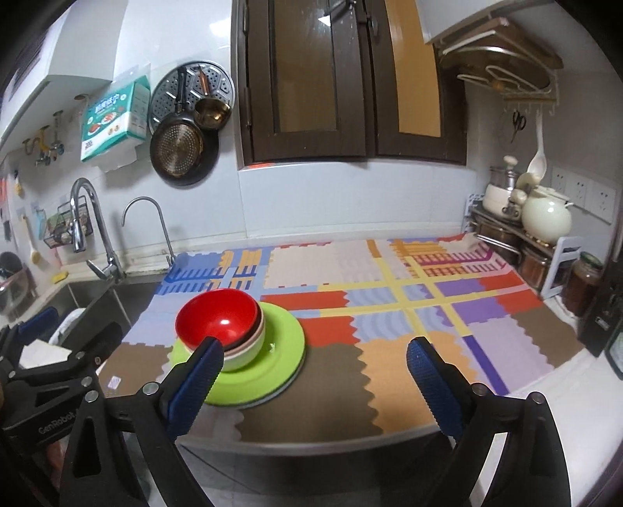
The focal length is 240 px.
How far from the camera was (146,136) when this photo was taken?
0.49m

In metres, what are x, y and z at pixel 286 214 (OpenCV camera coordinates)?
(-0.082, -0.153, 0.670)

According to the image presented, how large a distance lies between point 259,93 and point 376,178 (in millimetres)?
423

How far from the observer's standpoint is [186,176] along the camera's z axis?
55.9cm

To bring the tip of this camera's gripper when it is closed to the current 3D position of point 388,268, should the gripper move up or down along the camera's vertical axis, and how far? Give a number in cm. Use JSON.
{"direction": "up", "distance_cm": 3.7}

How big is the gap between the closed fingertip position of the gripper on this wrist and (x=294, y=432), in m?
0.19

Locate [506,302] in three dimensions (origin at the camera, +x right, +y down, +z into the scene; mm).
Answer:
(425, 74, 406)

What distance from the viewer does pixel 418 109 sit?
0.60 metres

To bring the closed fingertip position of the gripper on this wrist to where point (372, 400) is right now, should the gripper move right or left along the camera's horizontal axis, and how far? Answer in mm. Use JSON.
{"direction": "right", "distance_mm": 72}

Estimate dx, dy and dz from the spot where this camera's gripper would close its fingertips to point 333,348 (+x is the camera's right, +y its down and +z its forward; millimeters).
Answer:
(28, 87, 229)

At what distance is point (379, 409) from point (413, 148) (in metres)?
0.72

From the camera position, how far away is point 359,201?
66.3 cm

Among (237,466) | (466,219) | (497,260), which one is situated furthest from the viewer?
(466,219)

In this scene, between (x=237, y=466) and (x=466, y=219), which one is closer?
(x=237, y=466)

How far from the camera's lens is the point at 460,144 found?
638 mm

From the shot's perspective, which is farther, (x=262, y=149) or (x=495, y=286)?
(x=262, y=149)

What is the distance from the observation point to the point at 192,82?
444 mm

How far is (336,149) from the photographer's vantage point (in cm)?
57.4

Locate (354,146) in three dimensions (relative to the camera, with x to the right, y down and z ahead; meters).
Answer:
(0.101, -0.314, 0.556)

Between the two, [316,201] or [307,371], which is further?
[316,201]

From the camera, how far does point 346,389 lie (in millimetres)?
290

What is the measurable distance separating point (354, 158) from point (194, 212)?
1.606ft

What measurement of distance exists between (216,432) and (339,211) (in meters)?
0.61

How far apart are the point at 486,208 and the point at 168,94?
0.99 m

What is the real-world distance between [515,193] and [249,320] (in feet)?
2.27

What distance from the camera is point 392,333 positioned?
0.38 m

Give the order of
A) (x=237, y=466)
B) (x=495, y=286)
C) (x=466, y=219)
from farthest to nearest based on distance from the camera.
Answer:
(x=466, y=219)
(x=495, y=286)
(x=237, y=466)
